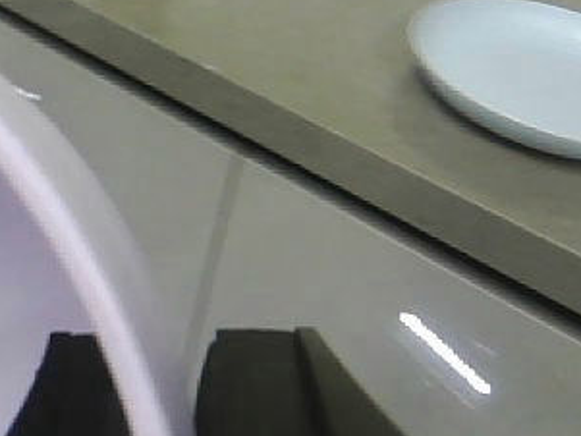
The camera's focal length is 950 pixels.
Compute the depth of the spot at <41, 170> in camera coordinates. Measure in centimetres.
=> Roughly 9.2 cm from the viewpoint.
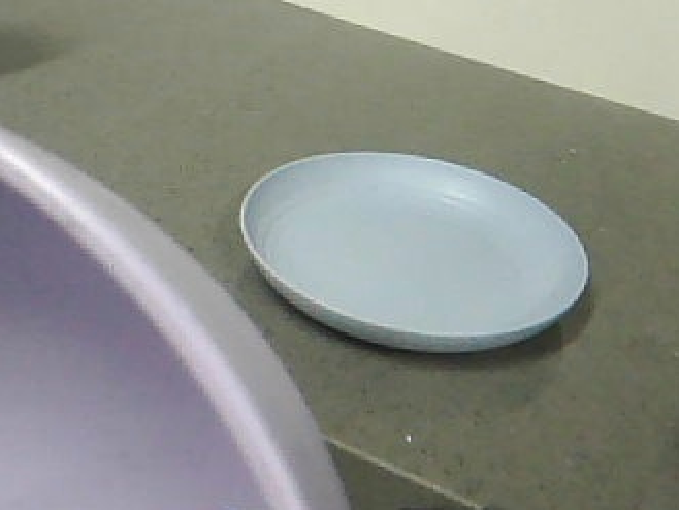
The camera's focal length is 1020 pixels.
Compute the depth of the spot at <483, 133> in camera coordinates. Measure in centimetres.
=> Roughly 88.4 cm from the viewpoint.
